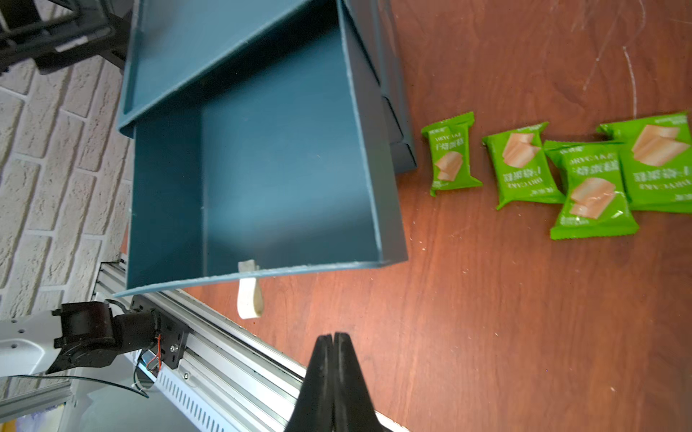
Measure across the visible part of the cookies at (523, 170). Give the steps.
Actual span ≈ 6.7 cm
Edge pixels: (515, 129), (530, 201)
Span in pixels = √((530 - 515)² + (201 - 129)²) = 74 px
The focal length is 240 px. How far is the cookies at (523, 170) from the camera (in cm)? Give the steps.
Distance from the camera = focal length × actual span / span in pixels = 240 × 6.7 / 74 = 21.7 cm
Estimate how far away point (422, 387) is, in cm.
25.3
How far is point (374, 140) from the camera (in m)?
0.120
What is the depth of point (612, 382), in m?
0.192
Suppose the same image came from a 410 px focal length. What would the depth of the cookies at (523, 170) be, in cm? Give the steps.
Distance from the camera = focal length × actual span / span in pixels = 410 × 6.7 / 74 = 37.1 cm
